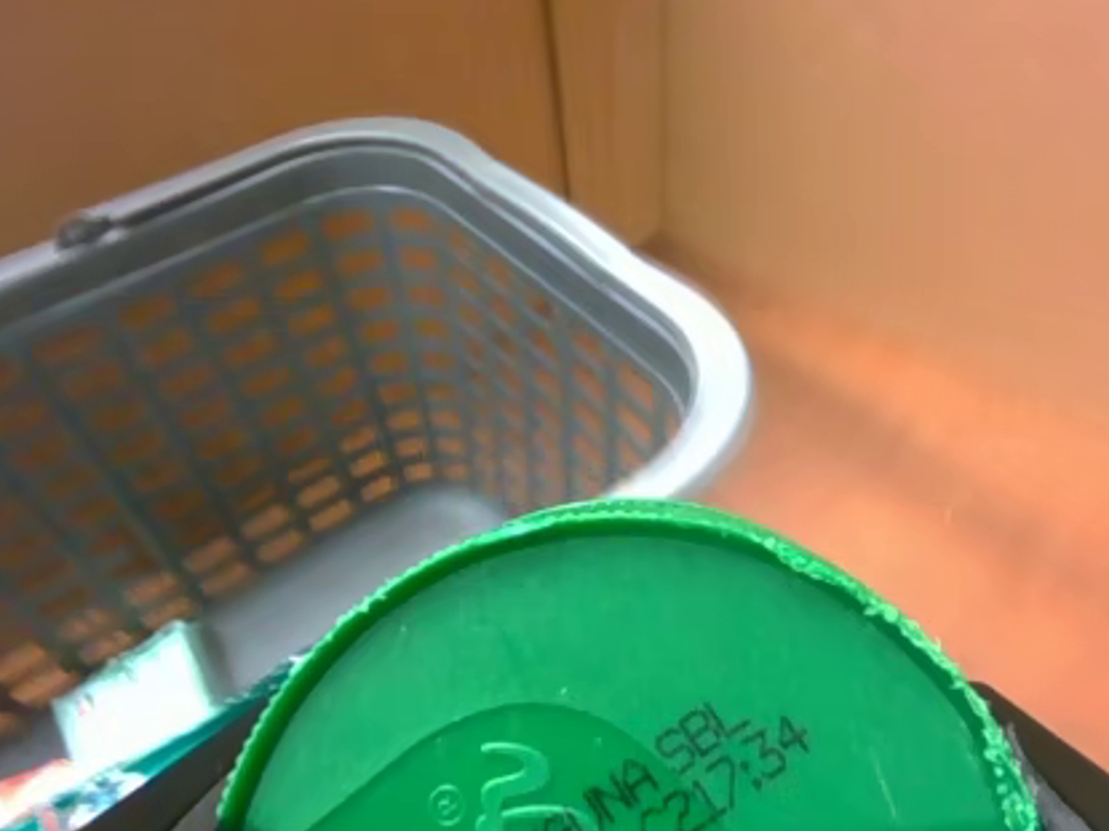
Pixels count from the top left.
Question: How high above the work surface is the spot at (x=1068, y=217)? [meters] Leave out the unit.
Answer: 0.184

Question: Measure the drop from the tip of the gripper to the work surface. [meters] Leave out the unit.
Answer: 0.402

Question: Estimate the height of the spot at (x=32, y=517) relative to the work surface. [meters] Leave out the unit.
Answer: 0.173

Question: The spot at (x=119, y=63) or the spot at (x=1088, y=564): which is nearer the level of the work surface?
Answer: spot at (x=1088, y=564)

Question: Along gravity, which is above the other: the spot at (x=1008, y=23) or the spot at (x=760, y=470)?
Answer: spot at (x=1008, y=23)

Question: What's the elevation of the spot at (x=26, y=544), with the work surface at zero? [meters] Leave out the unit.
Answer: 0.161

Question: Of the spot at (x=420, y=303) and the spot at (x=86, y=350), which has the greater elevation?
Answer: spot at (x=86, y=350)

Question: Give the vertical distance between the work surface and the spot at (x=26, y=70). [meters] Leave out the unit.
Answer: 0.331

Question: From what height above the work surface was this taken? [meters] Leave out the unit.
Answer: 0.494

